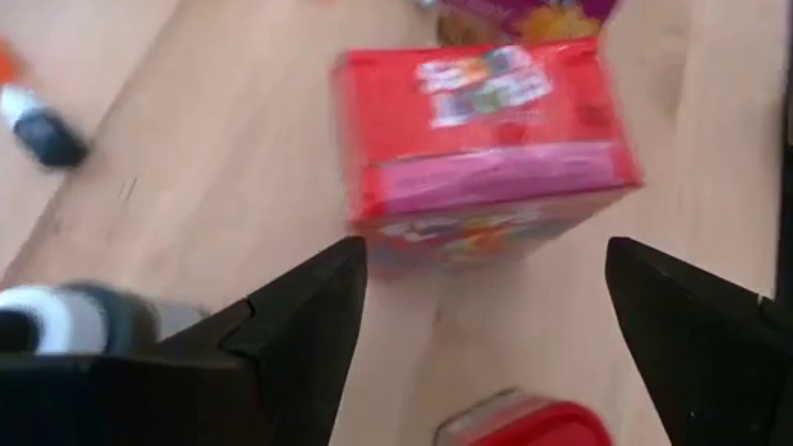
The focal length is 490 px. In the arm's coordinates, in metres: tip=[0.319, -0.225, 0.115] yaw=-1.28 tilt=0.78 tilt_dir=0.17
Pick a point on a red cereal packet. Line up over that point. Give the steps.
Red cereal packet: at (487, 149)
Where the gripper would land: (437, 331)
Offset right in the image ≈ -0.002 m
Offset up in the image ≈ 0.024 m
Image right, in the arm's axes = (cos(yaw), sin(yaw)) = (cos(-1.28), sin(-1.28)) = (0.287, -0.958)
Image up, in the arm's axes = (-sin(yaw), cos(yaw)) = (0.958, 0.287)
Move = offset right · image right + offset up · image up = -0.002 · (0.287, -0.958) + 0.024 · (0.958, 0.287) = (0.022, 0.009) m
Target = tip + move = (0.319, -0.225) + (0.022, 0.009) = (0.341, -0.216) m
Length of the move = √(0.022² + 0.009²) = 0.024 m
Already lined up (within 0.02 m)? 0.024 ≥ 0.02, so no
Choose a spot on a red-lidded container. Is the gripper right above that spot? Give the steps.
Red-lidded container: at (520, 417)
Where the gripper would land: (437, 331)
Offset right in the image ≈ 0.016 m
Offset up in the image ≈ -0.033 m
Image right, in the arm's axes = (cos(yaw), sin(yaw)) = (cos(-1.28), sin(-1.28)) = (0.287, -0.958)
Image up, in the arm's axes = (-sin(yaw), cos(yaw)) = (0.958, 0.287)
Move = offset right · image right + offset up · image up = 0.016 · (0.287, -0.958) + (-0.033) · (0.958, 0.287) = (-0.027, -0.025) m
Target = tip + move = (0.319, -0.225) + (-0.027, -0.025) = (0.292, -0.250) m
Length of the move = √((-0.027)² + (-0.025)²) = 0.037 m
Lined up (within 0.02 m)? 0.037 ≥ 0.02, so no
